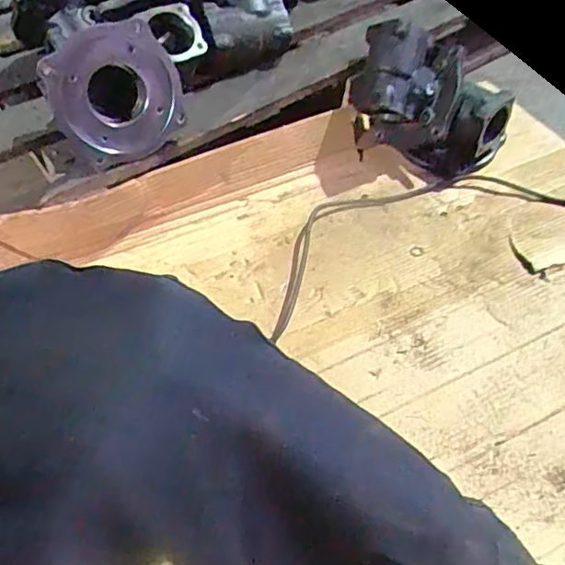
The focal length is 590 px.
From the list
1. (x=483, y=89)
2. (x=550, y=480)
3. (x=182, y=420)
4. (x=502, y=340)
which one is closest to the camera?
(x=182, y=420)

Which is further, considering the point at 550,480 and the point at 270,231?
the point at 270,231

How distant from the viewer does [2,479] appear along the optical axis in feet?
0.702

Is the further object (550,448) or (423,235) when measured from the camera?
(423,235)

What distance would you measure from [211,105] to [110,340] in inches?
24.22

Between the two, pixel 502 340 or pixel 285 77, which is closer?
pixel 502 340

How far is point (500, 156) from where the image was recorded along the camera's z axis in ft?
2.776

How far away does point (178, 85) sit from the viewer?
0.733 m

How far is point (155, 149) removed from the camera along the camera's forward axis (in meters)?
0.764

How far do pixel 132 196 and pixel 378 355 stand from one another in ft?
1.238

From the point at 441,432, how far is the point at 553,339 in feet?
0.565

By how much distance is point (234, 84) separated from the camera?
81.0 cm

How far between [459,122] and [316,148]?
200 millimetres

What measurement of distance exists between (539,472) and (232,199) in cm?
51.4

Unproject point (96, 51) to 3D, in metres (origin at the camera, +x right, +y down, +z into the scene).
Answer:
(-0.237, -0.295, 0.748)

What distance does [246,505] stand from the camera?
24.3 cm

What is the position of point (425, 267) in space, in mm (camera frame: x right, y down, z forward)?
(182, -19, 747)

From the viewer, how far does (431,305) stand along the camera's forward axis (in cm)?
70.2

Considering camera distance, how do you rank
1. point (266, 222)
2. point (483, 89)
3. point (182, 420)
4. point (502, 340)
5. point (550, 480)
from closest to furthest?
point (182, 420), point (550, 480), point (502, 340), point (483, 89), point (266, 222)

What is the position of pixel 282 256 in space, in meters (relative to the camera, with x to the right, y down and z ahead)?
(-0.001, -0.036, 0.795)

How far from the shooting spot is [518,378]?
2.105 feet

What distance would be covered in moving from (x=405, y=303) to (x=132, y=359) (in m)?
0.531

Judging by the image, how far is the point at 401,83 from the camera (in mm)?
744
